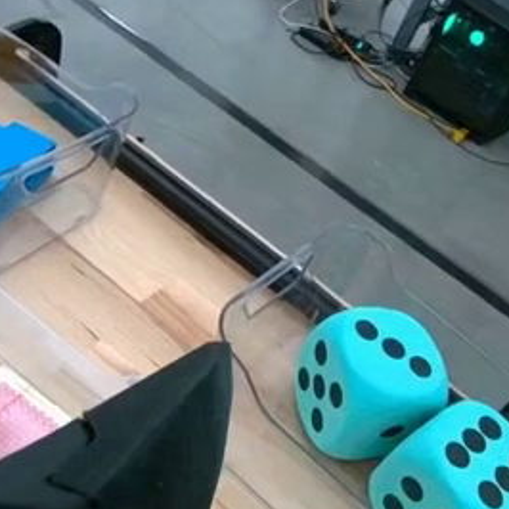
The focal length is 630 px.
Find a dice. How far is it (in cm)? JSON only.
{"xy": [372, 385], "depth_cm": 39.2}
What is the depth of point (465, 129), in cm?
288.5
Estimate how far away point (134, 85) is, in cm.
219.7
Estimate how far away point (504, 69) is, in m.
2.732
